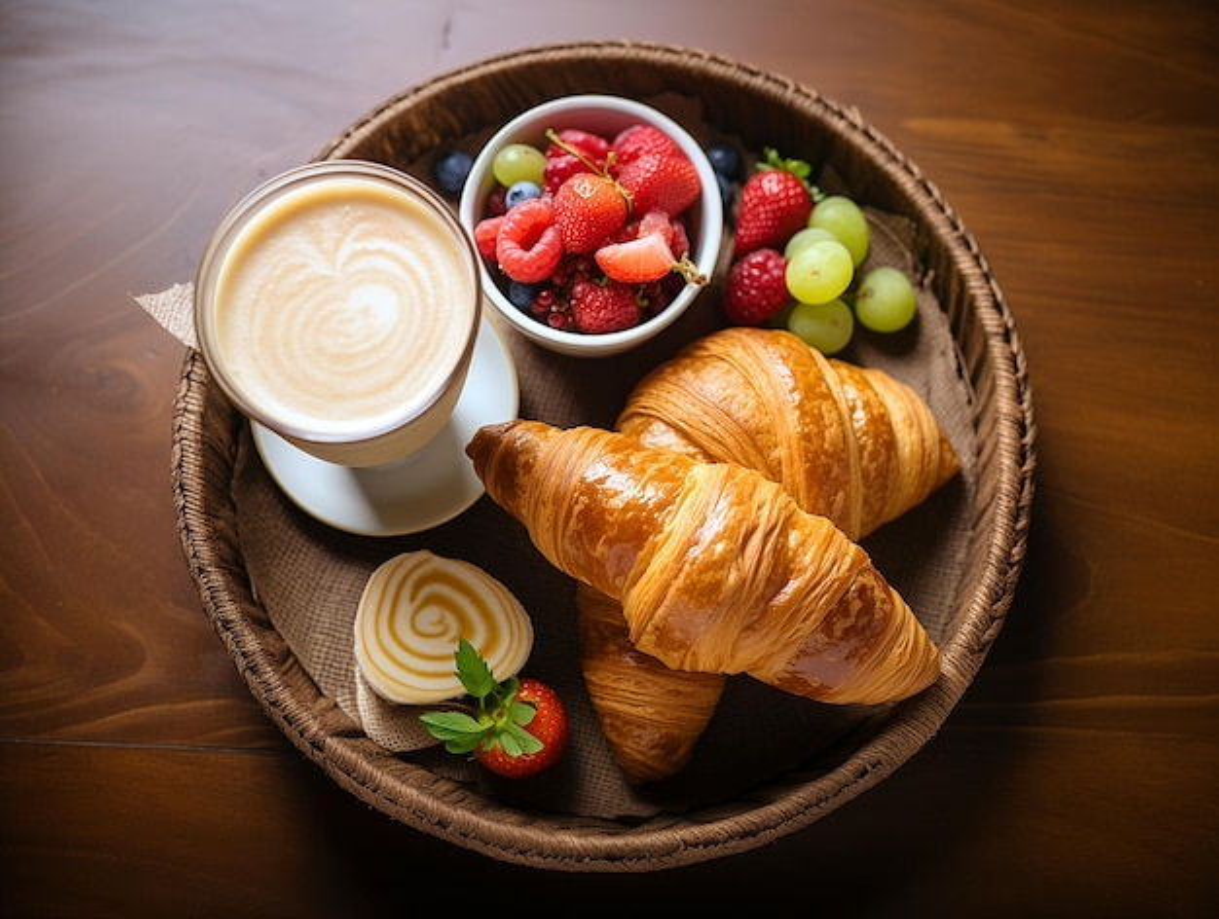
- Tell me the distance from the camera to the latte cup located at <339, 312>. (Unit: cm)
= 49.3
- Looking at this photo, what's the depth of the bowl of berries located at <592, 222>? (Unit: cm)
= 50.6
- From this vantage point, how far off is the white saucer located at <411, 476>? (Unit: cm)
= 53.6
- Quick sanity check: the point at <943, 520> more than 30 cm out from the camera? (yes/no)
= yes
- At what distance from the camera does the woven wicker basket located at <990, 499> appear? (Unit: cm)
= 53.4
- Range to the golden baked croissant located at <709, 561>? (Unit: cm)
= 48.5
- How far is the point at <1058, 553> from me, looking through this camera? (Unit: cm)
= 56.6
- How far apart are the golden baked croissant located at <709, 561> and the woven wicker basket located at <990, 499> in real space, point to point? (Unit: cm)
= 10.8
